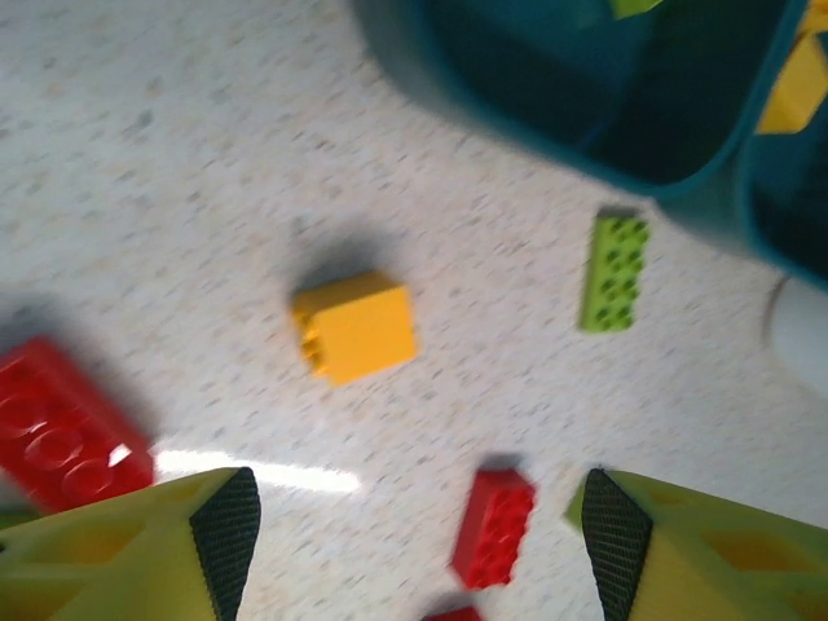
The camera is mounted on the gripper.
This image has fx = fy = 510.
(1) whats the distance gripper tips -> the small green brick seen at <619, 238>
Use cm. Number only.
Solution: 21.6
